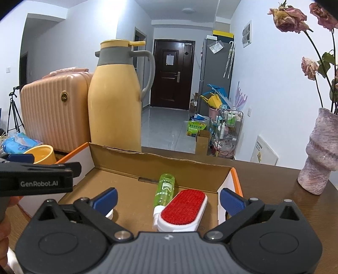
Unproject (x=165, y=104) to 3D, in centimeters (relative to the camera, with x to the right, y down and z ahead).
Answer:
(-11.3, -140.2, 442.2)

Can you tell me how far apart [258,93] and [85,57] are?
2759mm

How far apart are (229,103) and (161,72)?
2.864 meters

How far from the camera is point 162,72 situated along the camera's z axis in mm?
4061

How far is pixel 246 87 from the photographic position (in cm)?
162.6

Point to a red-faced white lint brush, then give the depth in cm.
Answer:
(183, 209), 20.8 cm

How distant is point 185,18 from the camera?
2949 millimetres

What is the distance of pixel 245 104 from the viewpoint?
5.313 feet

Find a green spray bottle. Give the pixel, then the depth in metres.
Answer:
(164,188), 0.274 metres

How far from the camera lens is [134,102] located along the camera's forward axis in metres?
0.347

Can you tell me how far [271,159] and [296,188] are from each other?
2.290 feet

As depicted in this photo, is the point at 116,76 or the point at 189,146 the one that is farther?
the point at 189,146

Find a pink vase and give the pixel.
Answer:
(319, 160)

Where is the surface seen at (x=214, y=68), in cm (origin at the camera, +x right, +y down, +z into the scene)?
(78.8, -147.1, 240.1)

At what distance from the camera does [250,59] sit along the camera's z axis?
1.445 metres

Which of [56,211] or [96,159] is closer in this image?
[56,211]

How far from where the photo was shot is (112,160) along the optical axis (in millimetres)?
339

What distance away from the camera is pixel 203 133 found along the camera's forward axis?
6.968 ft

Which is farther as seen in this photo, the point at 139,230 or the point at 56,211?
the point at 139,230

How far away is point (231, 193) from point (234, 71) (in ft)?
8.756
